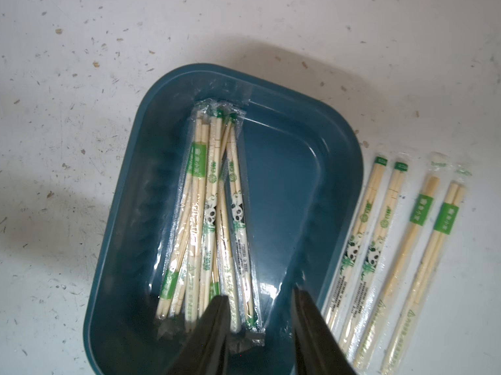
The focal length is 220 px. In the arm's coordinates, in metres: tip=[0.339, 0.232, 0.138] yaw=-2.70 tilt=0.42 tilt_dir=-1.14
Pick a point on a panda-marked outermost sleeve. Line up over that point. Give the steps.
Panda-marked outermost sleeve: pixel (238, 213)
Going straight down, the gripper lands at: (257, 231)
Gap right in the image ≈ -0.019 m
Gap up in the image ≈ 0.018 m
Image right, in the arm's axes = (cos(yaw), sin(yaw)) = (cos(-2.70), sin(-2.70)) = (-0.904, -0.427)
Image up, in the arm's axes = (-sin(yaw), cos(yaw)) = (0.427, -0.904)
Move = gap right × image right + gap up × image up = -0.019 × (-0.904, -0.427) + 0.018 × (0.427, -0.904) = (0.025, -0.008) m
Goal = tip + move = (0.339, 0.232) + (0.025, -0.008) = (0.364, 0.224) m
Distance to move = √(0.025² + (-0.008)²) = 0.026 m
Lined up before moving (within 0.02 m)? 0.026 ≥ 0.02, so no
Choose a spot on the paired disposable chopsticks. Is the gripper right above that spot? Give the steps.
Paired disposable chopsticks: pixel (207, 211)
Going straight down, the gripper lands at: (257, 231)
Gap right in the image ≈ -0.048 m
Gap up in the image ≈ 0.020 m
Image right, in the arm's axes = (cos(yaw), sin(yaw)) = (cos(-2.70), sin(-2.70)) = (-0.904, -0.427)
Image up, in the arm's axes = (-sin(yaw), cos(yaw)) = (0.427, -0.904)
Move = gap right × image right + gap up × image up = -0.048 × (-0.904, -0.427) + 0.020 × (0.427, -0.904) = (0.052, 0.002) m
Goal = tip + move = (0.339, 0.232) + (0.052, 0.002) = (0.391, 0.234) m
Distance to move = √(0.052² + 0.002²) = 0.052 m
Lined up (within 0.02 m)? 0.052 ≥ 0.02, so no
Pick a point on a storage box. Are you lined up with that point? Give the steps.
Storage box: pixel (278, 195)
Going straight down, the gripper lands at: (257, 231)
Gap right in the image ≈ 0.022 m
Gap up in the image ≈ 0.034 m
Image right, in the arm's axes = (cos(yaw), sin(yaw)) = (cos(-2.70), sin(-2.70)) = (-0.904, -0.427)
Image up, in the arm's axes = (-sin(yaw), cos(yaw)) = (0.427, -0.904)
Move = gap right × image right + gap up × image up = 0.022 × (-0.904, -0.427) + 0.034 × (0.427, -0.904) = (-0.005, -0.040) m
Goal = tip + move = (0.339, 0.232) + (-0.005, -0.040) = (0.334, 0.192) m
Distance to move = √((-0.005)² + (-0.040)²) = 0.040 m
Lined up (within 0.02 m)? 0.040 ≥ 0.02, so no
